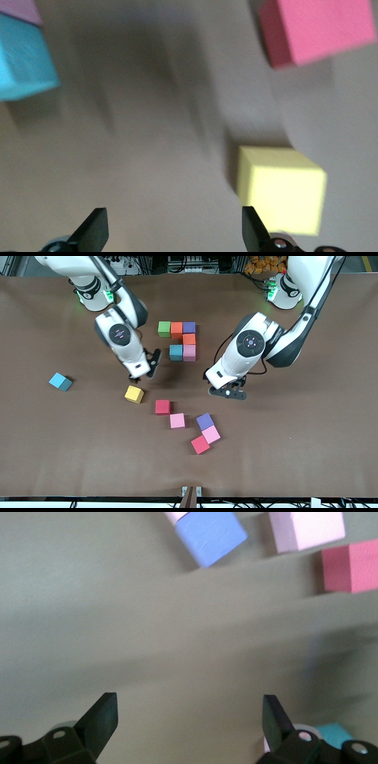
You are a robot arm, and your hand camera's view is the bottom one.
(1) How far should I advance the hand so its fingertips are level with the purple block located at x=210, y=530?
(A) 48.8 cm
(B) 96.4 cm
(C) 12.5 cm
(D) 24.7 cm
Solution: C
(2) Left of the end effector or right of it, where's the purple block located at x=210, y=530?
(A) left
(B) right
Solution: B
